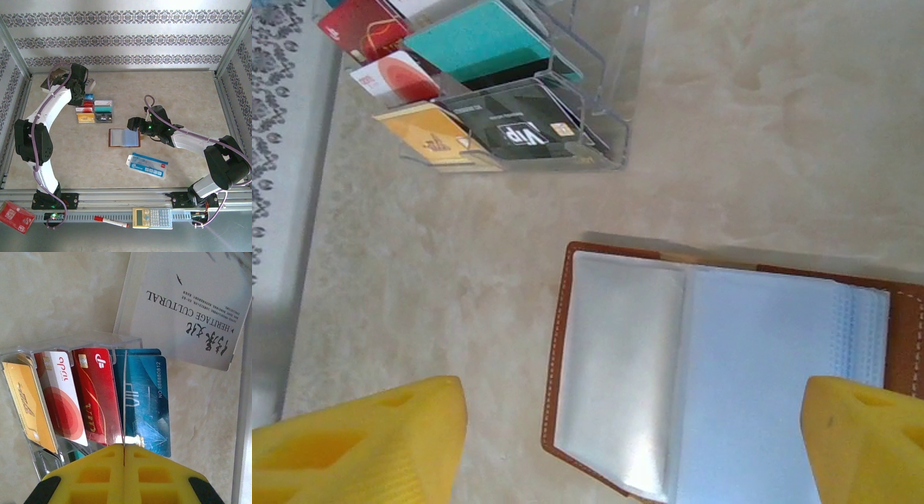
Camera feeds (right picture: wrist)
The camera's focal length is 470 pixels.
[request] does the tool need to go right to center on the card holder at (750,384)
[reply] Yes
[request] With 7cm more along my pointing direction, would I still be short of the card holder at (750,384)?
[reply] No
